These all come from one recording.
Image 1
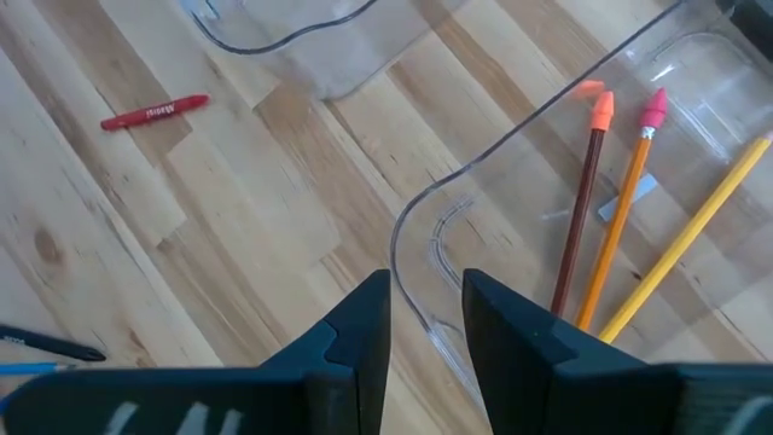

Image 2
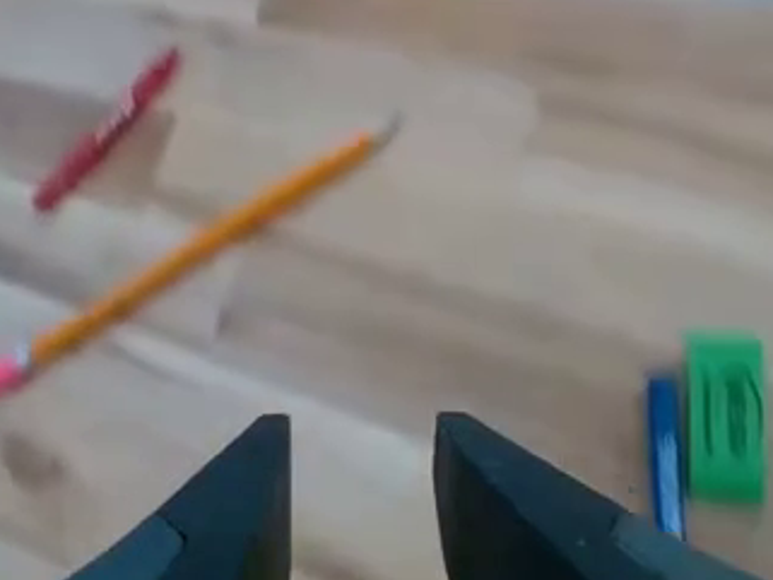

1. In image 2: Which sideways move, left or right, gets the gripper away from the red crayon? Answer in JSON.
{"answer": "right"}
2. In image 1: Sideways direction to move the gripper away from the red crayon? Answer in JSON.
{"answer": "right"}
